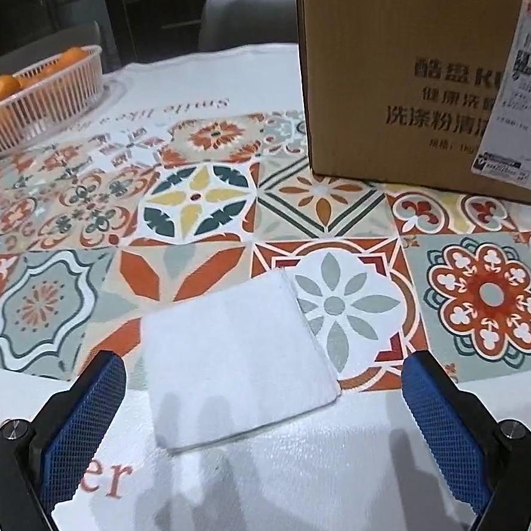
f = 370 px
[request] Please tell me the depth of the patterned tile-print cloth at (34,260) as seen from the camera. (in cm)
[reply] 23.6cm
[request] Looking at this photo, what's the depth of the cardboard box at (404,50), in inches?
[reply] 6.9in
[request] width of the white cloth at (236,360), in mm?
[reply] 83mm
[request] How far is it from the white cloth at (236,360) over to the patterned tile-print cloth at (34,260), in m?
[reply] 0.179m
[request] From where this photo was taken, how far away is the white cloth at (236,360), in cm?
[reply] 16.6cm
